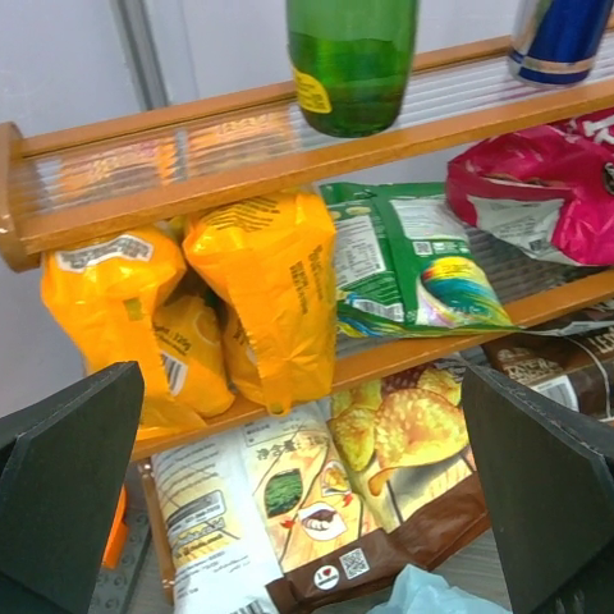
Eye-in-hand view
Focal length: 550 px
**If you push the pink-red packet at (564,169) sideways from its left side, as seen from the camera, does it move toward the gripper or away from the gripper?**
Away from the gripper

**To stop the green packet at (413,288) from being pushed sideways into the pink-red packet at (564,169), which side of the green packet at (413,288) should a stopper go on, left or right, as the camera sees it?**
Right

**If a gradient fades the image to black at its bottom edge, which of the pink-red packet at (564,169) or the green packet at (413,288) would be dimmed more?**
The green packet

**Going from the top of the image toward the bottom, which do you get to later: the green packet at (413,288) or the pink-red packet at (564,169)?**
The green packet

